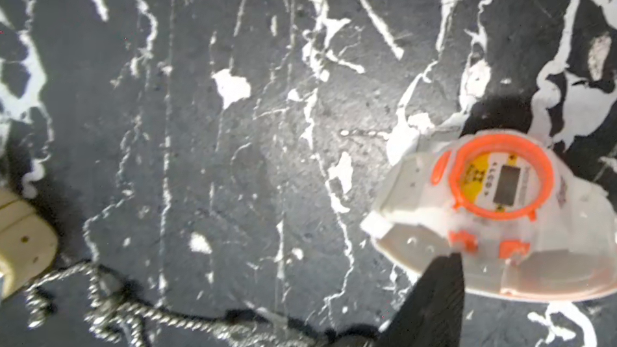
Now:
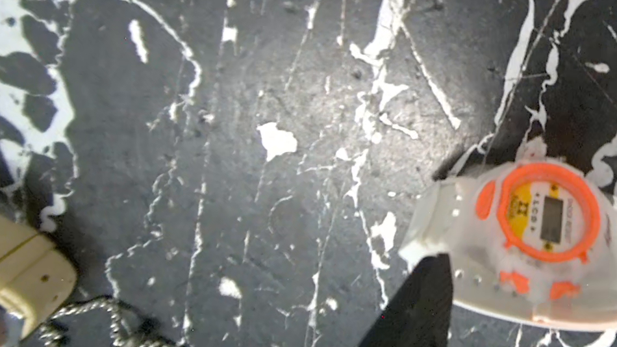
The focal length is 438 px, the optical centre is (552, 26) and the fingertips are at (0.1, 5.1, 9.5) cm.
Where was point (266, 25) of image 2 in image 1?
out of view
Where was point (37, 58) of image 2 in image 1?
[10, 25]
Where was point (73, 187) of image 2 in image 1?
[49, 151]
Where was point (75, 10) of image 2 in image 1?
out of view
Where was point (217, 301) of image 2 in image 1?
[189, 258]
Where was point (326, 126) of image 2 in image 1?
[276, 68]
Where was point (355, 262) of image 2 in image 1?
[316, 207]
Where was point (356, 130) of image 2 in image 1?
[305, 69]
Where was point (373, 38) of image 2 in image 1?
out of view
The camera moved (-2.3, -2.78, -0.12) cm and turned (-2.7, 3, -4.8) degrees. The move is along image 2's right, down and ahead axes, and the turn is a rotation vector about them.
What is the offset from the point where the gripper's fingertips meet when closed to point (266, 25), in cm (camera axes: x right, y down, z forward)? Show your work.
In image 1: out of view, so can't triangulate
Estimated depth: about 11.7 cm
Right of the camera = (x - centre x) * depth / focal length = (266 - 552) * 11.7 / 438 = -7.6 cm
Down from the camera = (y - centre y) * depth / focal length = (25 - 26) * 11.7 / 438 = 0.0 cm
From the fingertips = (right, down, depth) - fingertips = (-7.6, 0.0, 11.7) - (0.1, 5.1, 9.5) = (-7.7, -5.1, 2.2) cm
Between the fingers? no
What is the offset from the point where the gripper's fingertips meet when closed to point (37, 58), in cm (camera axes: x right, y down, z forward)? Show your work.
In image 1: (10, 25)
Lens distortion: small
Without the rotation = (10, 25) rotated by (2.7, -3, 4.8) degrees = (-51, -46)
Parallax in y = -46 - 58 = -104 px
Pixels from centre = -46 - 26 = -72 px
Depth = (focal length * move down - pixels from centre * move ahead) / parallax = (438 * (-2.78) - (-72) * (-0.12)) / (-104) = (-1217.64 - 8.64) / (-104) = -1226.28 / (-104) = 11.8 cm
Right of the camera = (x - centre x) * depth / focal length = (37 - 552) * 11.8 / 438 = -13.9 cm
Down from the camera = (y - centre y) * depth / focal length = (58 - 26) * 11.8 / 438 = 0.9 cm
From the fingertips = (right, down, depth) - fingertips = (-13.9, 0.9, 11.8) - (0.1, 5.1, 9.5) = (-14.0, -4.2, 2.3) cm
Between the fingers? no
